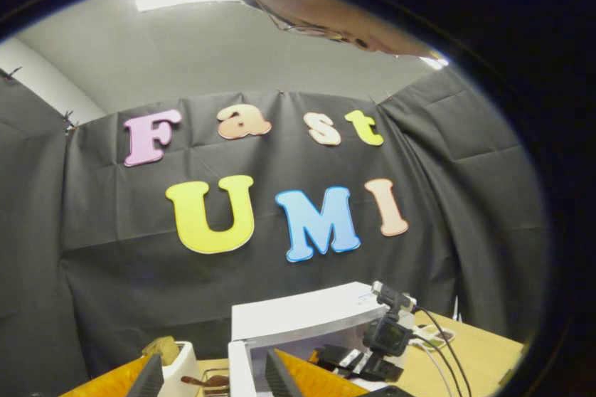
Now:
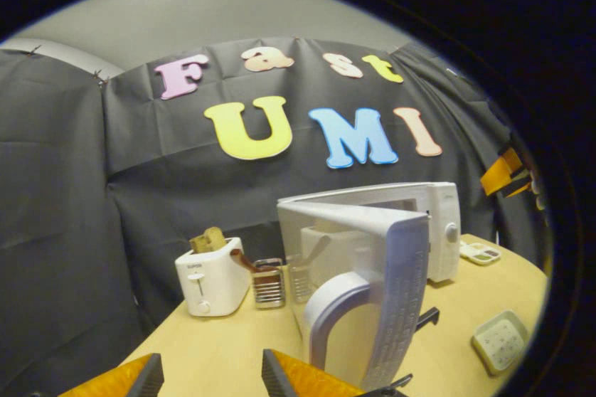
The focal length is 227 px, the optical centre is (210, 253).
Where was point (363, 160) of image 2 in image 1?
[324, 250]
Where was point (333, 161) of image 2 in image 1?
[293, 253]
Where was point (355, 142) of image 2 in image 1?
[318, 230]
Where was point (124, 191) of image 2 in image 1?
[77, 271]
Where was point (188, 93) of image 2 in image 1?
[153, 162]
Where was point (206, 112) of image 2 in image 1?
[168, 191]
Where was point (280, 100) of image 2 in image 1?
[248, 181]
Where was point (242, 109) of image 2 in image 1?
[206, 190]
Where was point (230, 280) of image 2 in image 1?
[180, 392]
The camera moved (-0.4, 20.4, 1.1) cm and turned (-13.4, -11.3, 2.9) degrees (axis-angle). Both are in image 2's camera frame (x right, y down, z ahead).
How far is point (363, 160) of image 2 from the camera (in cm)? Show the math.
Same point in image 1: (324, 250)
Lens distortion: too large to triangulate
Estimated depth ≈ 70.9 cm
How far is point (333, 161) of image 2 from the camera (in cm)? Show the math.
Same point in image 1: (293, 253)
Lens distortion: too large to triangulate
Estimated depth ≈ 74.2 cm
